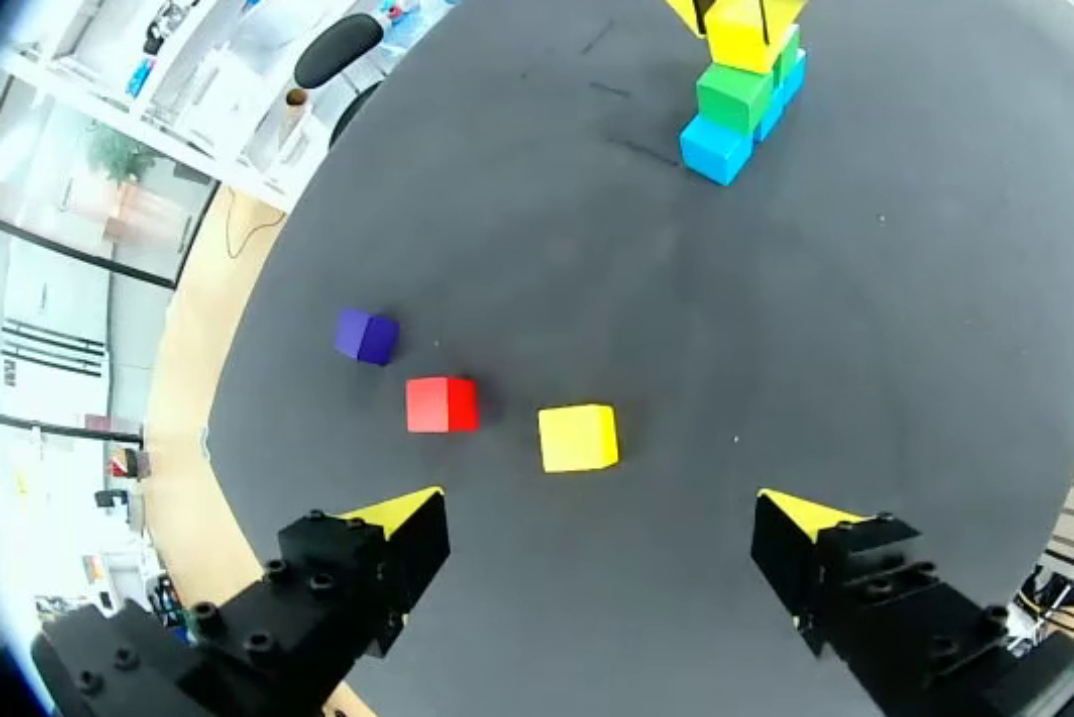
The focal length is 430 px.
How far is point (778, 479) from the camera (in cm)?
19.2
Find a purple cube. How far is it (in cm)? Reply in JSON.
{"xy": [362, 334], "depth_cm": 24.2}
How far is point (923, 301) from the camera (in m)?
0.183
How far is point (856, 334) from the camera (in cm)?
19.2
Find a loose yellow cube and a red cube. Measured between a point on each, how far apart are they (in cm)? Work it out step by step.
Loose yellow cube: at (578, 439), depth ≈ 19.2 cm
Red cube: at (439, 404), depth ≈ 21.6 cm
Gap across the image ≈ 7.7 cm
Depth gap = 21.6 − 19.2 = 2.4 cm
Straight-line distance = √(gap across the image² + depth gap²) = √(7.7² + 2.4²) = 8.1 cm
